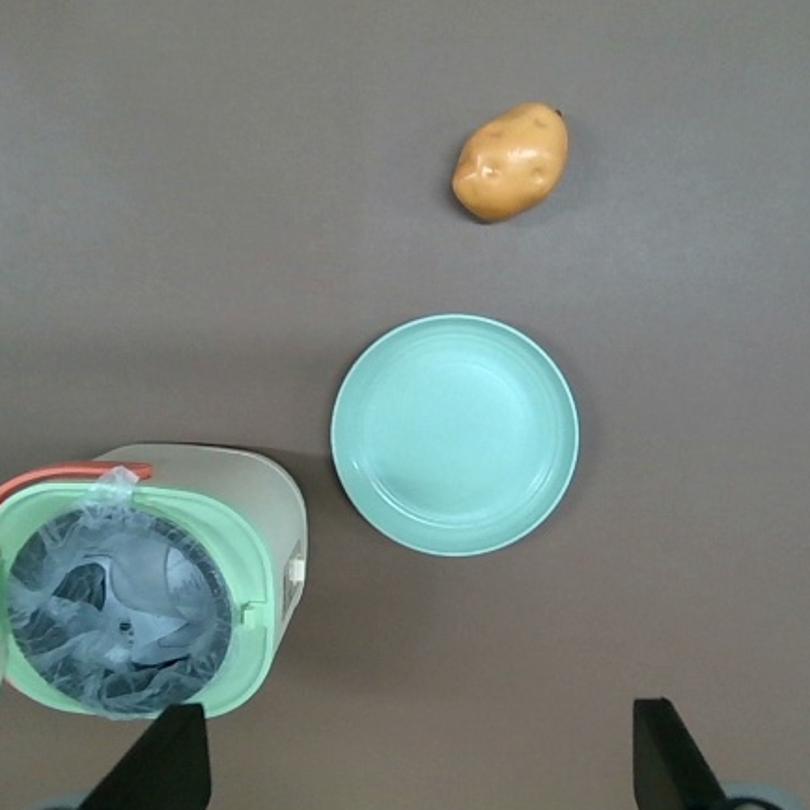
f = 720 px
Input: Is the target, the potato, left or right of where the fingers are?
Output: right
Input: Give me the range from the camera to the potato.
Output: about 20.2 in
